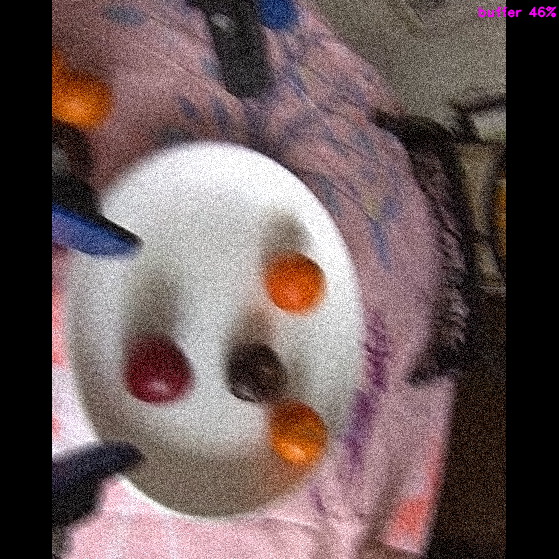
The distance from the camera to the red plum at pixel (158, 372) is 18.6 cm.
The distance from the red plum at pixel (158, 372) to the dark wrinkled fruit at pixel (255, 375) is 8.1 cm.
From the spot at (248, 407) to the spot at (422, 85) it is 146.1 cm.
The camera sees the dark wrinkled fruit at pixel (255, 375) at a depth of 25.1 cm.
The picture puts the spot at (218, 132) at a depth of 29.7 cm.
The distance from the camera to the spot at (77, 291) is 17.3 cm.
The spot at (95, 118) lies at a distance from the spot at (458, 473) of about 116.9 cm.
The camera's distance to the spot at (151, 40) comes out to 26.0 cm.
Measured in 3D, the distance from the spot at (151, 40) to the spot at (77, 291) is 22.1 cm.
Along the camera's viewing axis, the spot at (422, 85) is 129.4 cm out.
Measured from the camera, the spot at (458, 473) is 93.7 cm away.
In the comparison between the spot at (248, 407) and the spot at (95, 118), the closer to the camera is the spot at (95, 118).
